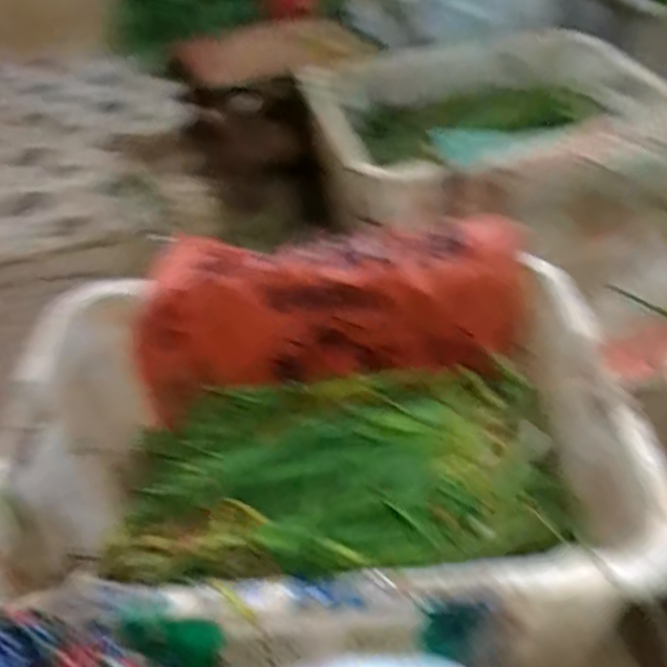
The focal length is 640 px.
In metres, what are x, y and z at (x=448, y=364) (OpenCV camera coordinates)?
(0.171, 0.046, 0.950)

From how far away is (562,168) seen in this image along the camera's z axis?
115.3 cm

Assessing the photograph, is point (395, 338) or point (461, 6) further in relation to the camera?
point (461, 6)

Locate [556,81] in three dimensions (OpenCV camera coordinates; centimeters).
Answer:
(52.6, -59.6, 151.1)

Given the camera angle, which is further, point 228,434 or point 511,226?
point 228,434

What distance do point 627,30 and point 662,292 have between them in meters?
0.74

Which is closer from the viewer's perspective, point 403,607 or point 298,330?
point 403,607

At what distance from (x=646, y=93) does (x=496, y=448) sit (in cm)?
108.0

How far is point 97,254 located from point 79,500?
1.15 meters

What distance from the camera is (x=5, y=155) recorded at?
246.4 centimetres

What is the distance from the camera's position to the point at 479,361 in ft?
3.08

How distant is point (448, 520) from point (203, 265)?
486 mm

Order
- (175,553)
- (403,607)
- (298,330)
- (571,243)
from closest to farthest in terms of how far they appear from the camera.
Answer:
(403,607), (175,553), (298,330), (571,243)

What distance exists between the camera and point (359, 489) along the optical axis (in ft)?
2.78

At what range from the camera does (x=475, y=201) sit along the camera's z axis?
1.17 m

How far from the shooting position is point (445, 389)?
0.94 m

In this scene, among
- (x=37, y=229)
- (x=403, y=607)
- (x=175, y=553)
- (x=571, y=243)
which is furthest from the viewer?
(x=37, y=229)

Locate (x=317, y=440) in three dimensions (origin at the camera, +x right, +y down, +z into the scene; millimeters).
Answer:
(-23, 150, 895)

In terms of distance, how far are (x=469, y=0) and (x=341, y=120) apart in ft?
2.23

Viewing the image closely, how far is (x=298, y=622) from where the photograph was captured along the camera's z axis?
571 mm

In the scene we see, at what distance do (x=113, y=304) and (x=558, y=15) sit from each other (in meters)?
1.64

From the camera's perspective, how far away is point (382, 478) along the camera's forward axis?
0.86 meters

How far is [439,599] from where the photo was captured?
55.5 cm
